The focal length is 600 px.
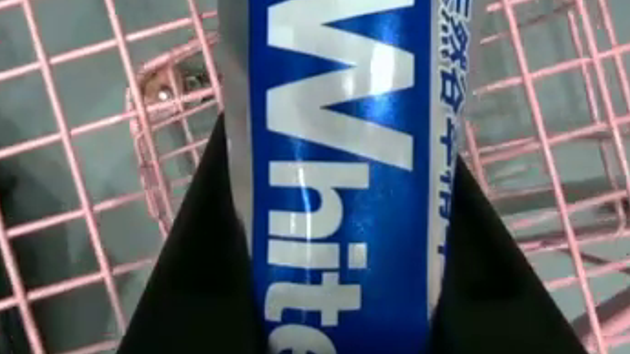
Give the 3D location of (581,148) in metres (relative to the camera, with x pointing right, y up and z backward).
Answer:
(0.345, 0.038, -0.812)

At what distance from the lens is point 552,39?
808mm

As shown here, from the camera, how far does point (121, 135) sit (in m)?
0.80

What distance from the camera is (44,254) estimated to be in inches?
30.12

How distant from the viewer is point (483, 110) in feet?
2.76

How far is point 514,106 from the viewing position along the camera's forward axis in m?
0.83

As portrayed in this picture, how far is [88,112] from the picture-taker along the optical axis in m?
0.80

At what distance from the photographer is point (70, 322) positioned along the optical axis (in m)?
0.78

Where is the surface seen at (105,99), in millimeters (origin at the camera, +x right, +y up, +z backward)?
(-289, 105, -792)

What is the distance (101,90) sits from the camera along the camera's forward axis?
790mm

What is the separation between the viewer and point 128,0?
2.563ft
